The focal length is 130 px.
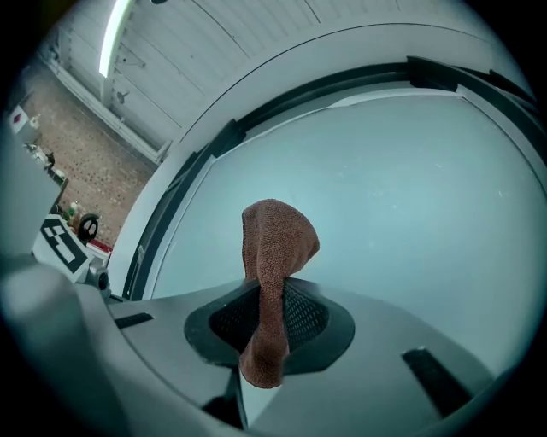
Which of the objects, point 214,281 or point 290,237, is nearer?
point 290,237

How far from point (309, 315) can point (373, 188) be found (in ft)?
0.854

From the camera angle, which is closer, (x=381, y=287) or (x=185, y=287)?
(x=381, y=287)

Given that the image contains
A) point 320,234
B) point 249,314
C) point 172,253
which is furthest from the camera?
point 172,253

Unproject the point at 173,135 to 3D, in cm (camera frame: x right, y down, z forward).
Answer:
(-152.6, -124.1, 146.4)

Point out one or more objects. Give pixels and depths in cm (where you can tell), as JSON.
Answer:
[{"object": "cloth", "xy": [275, 247], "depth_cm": 9.8}, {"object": "brick wall", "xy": [76, 161]}]

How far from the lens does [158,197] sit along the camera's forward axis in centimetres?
121.9

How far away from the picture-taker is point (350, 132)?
0.318 meters

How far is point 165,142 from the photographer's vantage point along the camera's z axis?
5.306ft

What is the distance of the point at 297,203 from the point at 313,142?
0.248 m

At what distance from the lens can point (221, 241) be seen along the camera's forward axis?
384 millimetres

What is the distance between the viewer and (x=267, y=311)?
8.8 centimetres

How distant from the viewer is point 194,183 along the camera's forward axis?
80.6 cm

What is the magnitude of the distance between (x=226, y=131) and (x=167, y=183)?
3.275ft

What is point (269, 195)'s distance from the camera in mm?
369

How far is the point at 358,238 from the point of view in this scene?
195 millimetres

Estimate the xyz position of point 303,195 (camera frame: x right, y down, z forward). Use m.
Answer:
(0.072, -0.053, 0.302)

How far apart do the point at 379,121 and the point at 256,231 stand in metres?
0.489
